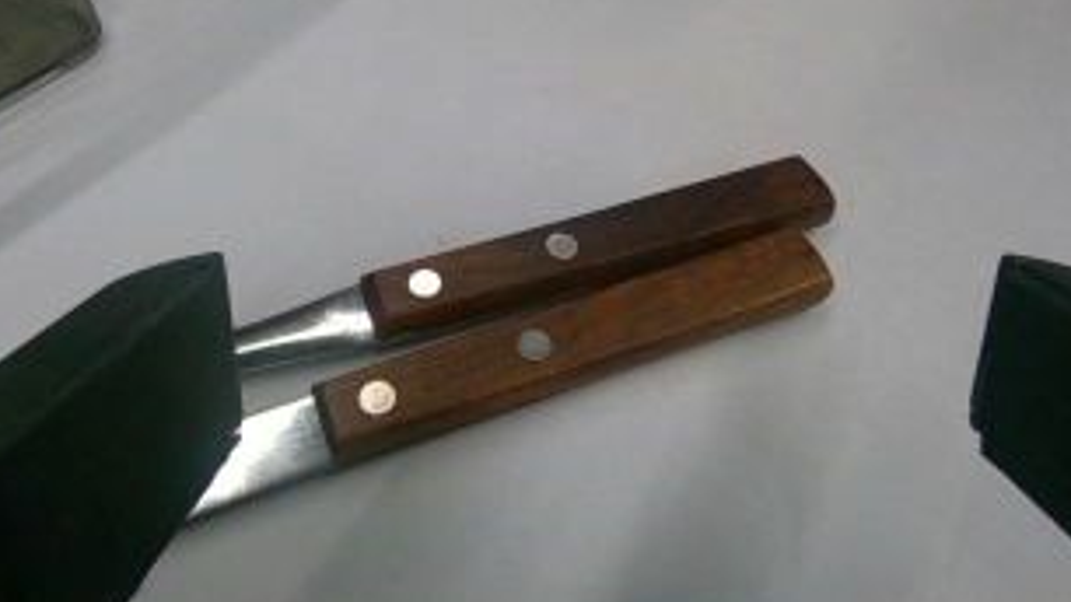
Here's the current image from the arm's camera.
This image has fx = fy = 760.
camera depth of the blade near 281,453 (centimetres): 12
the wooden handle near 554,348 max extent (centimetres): 10
